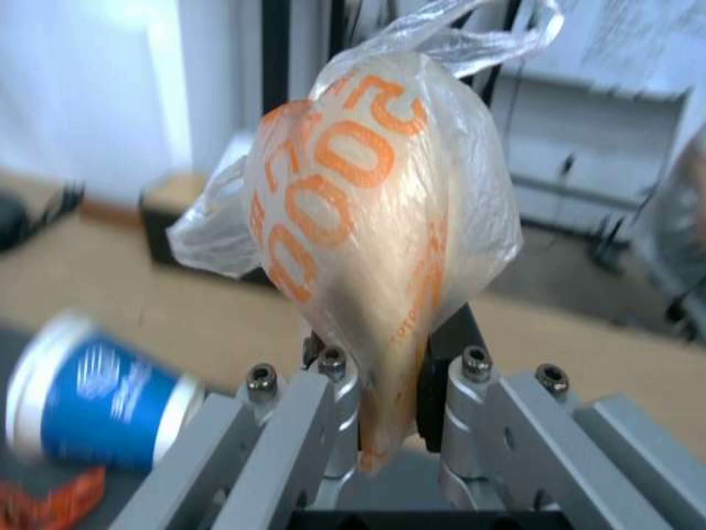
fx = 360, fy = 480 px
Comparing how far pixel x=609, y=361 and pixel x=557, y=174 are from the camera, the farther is pixel x=557, y=174.
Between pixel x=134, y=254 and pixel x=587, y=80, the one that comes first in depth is pixel x=134, y=254.
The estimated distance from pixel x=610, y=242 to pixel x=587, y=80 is 3.1 feet.
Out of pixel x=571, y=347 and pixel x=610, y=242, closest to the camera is pixel x=571, y=347.
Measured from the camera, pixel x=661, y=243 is 4.6 feet away.
